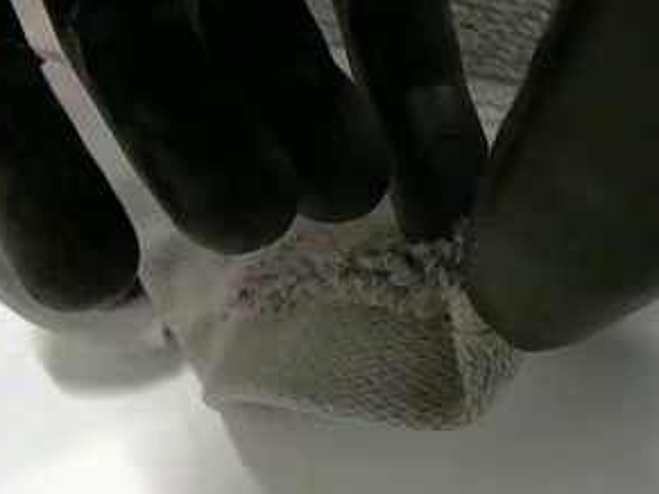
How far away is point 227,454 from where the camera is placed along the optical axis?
7.97 inches

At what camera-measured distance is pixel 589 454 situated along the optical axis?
0.144 meters

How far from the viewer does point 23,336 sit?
1.077ft

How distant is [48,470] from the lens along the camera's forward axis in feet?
0.803

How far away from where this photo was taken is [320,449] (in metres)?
0.184

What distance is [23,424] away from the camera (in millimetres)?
274

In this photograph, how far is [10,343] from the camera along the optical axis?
33.0 cm

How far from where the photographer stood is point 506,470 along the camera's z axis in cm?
15.2

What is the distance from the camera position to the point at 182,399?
0.230m
